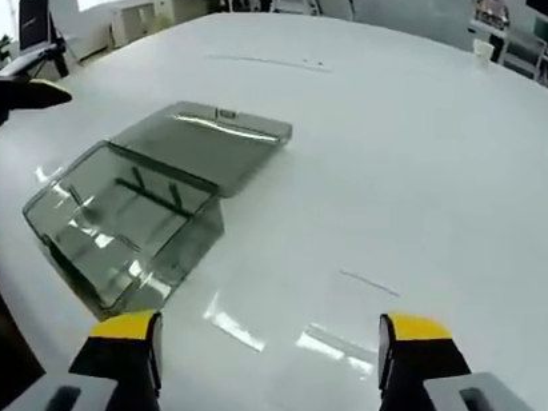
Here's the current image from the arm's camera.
The estimated depth of the table located at [414, 158] from the camera is 11.5 inches.
The point at [171, 56] lies at a distance from the table located at [414, 158] of about 23.8 inches.
Between the point at [114, 11] and the point at [392, 74], the more distant from the lens is the point at [114, 11].
Between the point at [244, 90] and the point at [171, 56], the object deeper in the scene is the point at [171, 56].
Of the point at [76, 124] and the point at [418, 3], the shallower in depth is the point at [76, 124].
Seen from the camera, the point at [119, 340] lies at a depth of 3.1 inches.
